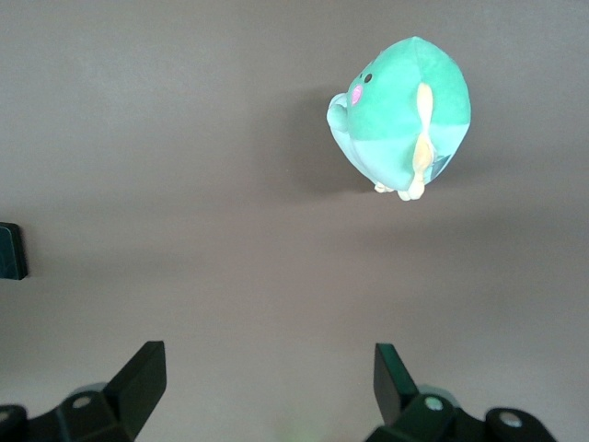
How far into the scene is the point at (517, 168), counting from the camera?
461 mm

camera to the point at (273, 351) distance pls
560 mm

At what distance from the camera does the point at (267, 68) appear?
434 mm

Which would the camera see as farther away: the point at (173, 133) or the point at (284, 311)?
The point at (284, 311)

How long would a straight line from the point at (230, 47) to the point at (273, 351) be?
437 mm

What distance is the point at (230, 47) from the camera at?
428 mm

